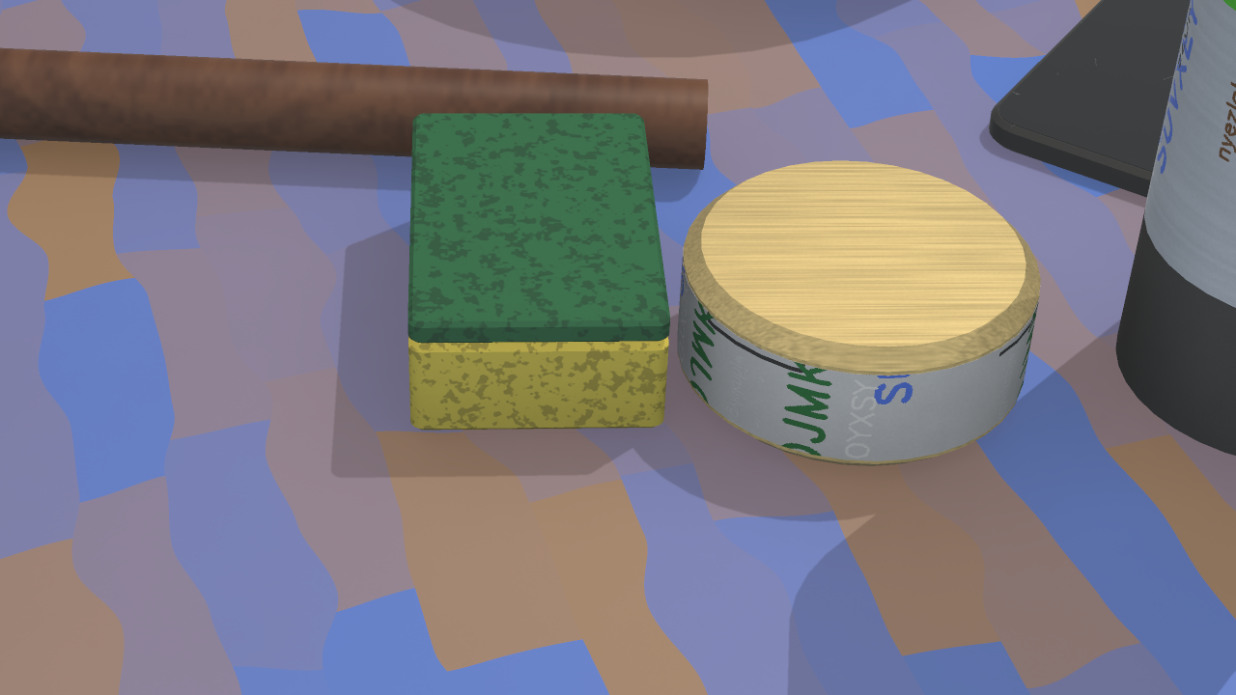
The point at (106, 67) is more remote from the camera than the sponge located at (535, 273) by 8.2 cm.
Out of the point at (1159, 121) and the can located at (856, 312), closest to the camera is the can located at (856, 312).
Measured from the camera, the closer of the point at (837, 152) and the point at (84, 573) is the point at (84, 573).
In the real scene, the sponge located at (535, 273) and the can located at (856, 312) are separated by 7.5 cm, point to point.
The point at (925, 441) is at a depth of 50.4 cm.
The distance between the lens and the point at (896, 408) is 49.6 cm.
